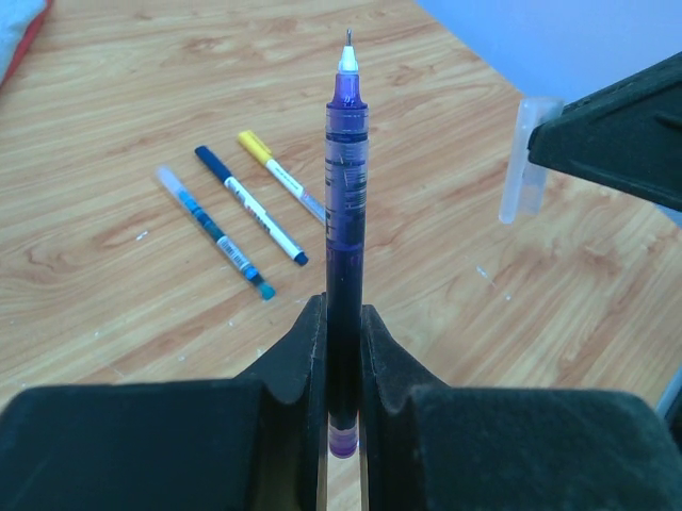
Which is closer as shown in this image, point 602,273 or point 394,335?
point 394,335

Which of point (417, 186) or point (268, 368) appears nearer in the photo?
point (268, 368)

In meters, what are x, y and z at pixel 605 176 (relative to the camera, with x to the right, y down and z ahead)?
(0.084, -0.027, 0.133)

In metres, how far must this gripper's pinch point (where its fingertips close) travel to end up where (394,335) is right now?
0.183

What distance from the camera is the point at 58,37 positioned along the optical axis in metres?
0.400

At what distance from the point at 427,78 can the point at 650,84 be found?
450 millimetres

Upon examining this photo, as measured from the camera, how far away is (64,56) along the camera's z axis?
38.9 cm

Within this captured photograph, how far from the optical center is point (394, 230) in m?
0.380

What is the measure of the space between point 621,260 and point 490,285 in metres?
0.179

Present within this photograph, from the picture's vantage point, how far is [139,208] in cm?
32.5

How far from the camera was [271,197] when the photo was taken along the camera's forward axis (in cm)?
36.4

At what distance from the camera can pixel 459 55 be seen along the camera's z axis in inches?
23.12

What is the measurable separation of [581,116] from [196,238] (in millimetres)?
274

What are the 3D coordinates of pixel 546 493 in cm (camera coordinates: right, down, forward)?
(1.4, 1.7, 3.0)

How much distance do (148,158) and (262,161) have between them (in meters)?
0.096

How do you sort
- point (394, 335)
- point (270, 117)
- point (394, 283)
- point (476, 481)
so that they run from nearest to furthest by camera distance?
point (476, 481) < point (394, 335) < point (394, 283) < point (270, 117)

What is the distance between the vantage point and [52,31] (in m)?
0.403

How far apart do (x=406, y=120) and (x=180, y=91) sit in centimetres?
24.1

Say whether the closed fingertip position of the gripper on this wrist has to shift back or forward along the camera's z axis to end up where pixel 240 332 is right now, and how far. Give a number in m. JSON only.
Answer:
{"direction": "forward", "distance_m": 0.144}

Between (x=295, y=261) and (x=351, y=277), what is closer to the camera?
(x=351, y=277)

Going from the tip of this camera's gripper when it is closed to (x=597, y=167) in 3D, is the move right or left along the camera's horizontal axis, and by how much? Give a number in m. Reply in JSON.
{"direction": "right", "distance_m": 0.082}

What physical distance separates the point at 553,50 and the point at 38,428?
2.254ft

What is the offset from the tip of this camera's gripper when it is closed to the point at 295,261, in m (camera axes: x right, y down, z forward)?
(-0.041, -0.017, 0.184)

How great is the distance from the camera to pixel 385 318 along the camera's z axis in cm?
32.9

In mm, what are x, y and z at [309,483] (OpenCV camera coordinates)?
(-7, 42, 77)

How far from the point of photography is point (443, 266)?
0.373m

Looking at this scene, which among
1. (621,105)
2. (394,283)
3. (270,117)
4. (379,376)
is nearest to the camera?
(379,376)
